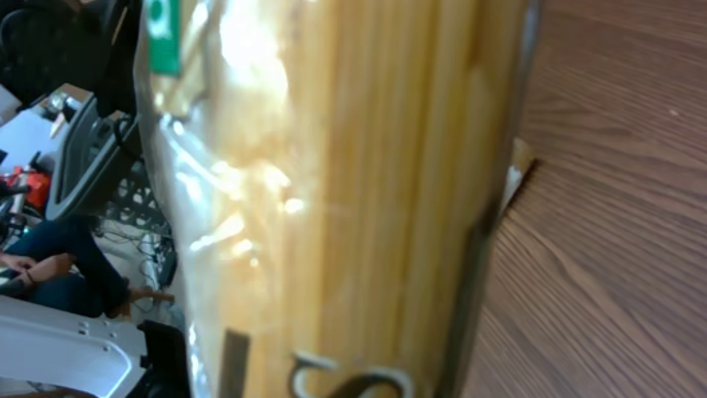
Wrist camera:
Point (662, 114) has a depth from the camera of 40.0 cm.
In camera coordinates, point (643, 168) has a depth of 38.9 cm.
Point (131, 211) lies at roughly 50.7 cm from the camera.
Given point (600, 14) and point (11, 367), the farther one from the lens is point (600, 14).
The 3D distance between point (131, 211) and point (662, 114) comes to 55.7 cm.
In this photo, of point (683, 282) and point (78, 188), the more distant one is point (78, 188).
